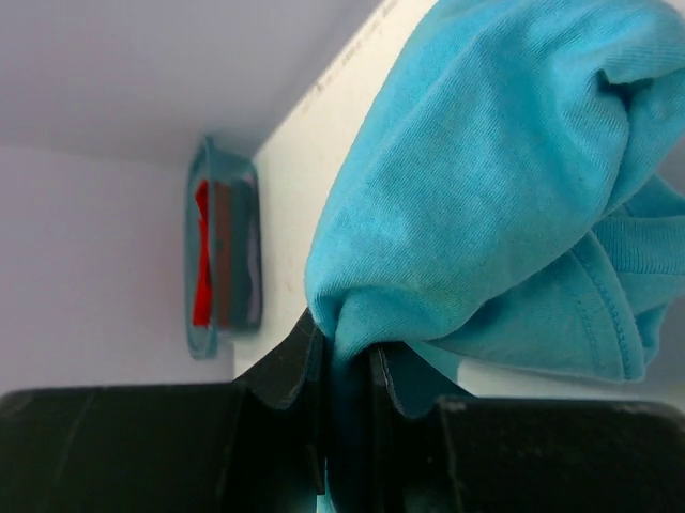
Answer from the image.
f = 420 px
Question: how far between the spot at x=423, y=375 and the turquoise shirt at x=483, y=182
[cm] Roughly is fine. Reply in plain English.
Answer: Best guess: 5 centimetres.

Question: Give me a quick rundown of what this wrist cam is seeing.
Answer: A black two-jaw gripper is holding a bunched piece of turquoise cloth with visible stitching. Behind it is a pale surface and plain light walls, with a blurry blue-green bin holding red and brown items off to the left.

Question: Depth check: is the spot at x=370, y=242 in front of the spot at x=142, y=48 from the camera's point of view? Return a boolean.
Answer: True

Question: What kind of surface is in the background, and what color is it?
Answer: A plain white or cream flat surface

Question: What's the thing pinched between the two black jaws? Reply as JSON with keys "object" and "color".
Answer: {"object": "folded or bunched fabric", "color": "turquoise"}

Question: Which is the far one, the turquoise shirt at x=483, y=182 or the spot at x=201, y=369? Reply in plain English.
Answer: I think the spot at x=201, y=369.

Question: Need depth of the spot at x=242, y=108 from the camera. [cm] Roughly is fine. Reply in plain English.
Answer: 60 centimetres from the camera.

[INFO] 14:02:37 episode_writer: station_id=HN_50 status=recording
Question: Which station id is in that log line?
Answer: The station id is HN_50.

